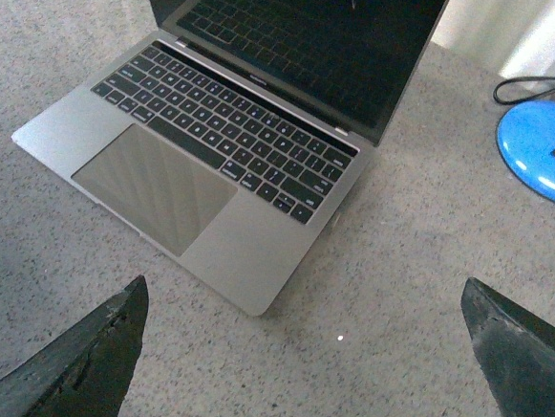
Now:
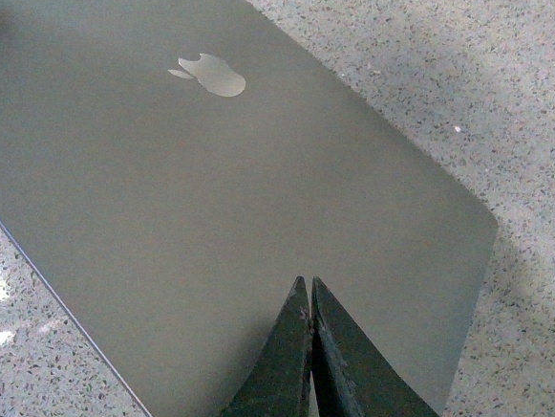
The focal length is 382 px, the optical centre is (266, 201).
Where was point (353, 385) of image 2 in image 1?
on the gripper
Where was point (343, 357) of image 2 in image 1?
on the gripper
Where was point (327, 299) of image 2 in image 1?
on the gripper
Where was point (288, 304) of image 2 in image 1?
on the gripper
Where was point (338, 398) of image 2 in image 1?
on the gripper
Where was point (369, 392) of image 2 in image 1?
on the gripper
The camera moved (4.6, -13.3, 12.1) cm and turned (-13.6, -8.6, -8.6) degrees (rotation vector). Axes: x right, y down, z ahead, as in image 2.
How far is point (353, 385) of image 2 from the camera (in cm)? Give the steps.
Same point in image 1: it moves with the camera, so can't triangulate
Depth by eye ≈ 6.4 cm
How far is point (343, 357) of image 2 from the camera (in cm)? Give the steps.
Same point in image 1: it moves with the camera, so can't triangulate
Depth by eye ≈ 7.0 cm
